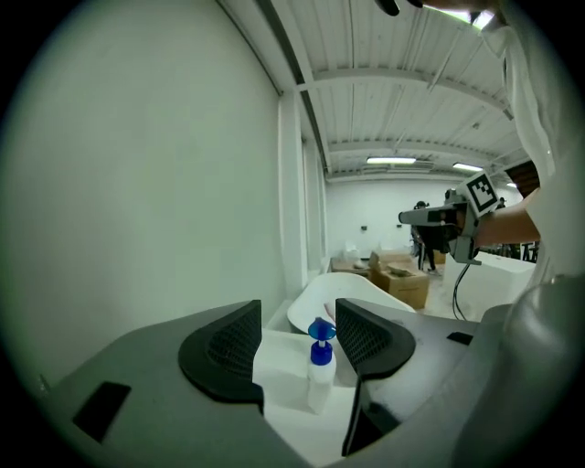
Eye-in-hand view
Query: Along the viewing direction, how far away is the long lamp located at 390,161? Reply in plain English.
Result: The photo places the long lamp located at 390,161 at a depth of 8.4 ft.
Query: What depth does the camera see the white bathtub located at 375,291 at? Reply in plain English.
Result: Along the camera's viewing axis, the white bathtub located at 375,291 is 3.5 ft out.
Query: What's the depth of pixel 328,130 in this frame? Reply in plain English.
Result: In camera coordinates, pixel 328,130 has a depth of 7.2 ft.
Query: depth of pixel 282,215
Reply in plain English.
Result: In camera coordinates, pixel 282,215 has a depth of 3.8 ft.
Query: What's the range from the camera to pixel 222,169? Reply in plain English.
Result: The estimated depth of pixel 222,169 from the camera is 1.7 ft.
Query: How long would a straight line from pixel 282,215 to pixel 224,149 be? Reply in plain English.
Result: The direct distance between pixel 282,215 and pixel 224,149 works out to 2.3 ft.
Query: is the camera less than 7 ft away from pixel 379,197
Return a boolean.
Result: False
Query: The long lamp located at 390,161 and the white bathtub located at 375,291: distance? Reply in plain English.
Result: As the crow flies, the long lamp located at 390,161 to the white bathtub located at 375,291 is 9.9 ft.
